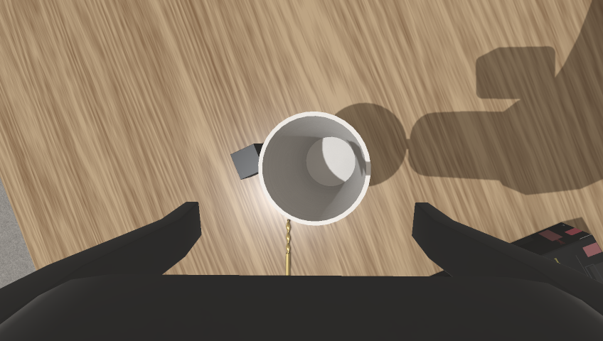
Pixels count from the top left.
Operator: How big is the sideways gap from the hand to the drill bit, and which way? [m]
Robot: Left: 0.018m
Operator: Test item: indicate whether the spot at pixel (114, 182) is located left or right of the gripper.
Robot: Left
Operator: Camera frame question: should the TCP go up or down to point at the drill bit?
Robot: Down
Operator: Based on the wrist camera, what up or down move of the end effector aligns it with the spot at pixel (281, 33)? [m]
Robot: Up: 0.110m
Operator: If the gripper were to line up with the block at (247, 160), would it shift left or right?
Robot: Left
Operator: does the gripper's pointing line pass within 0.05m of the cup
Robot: Yes
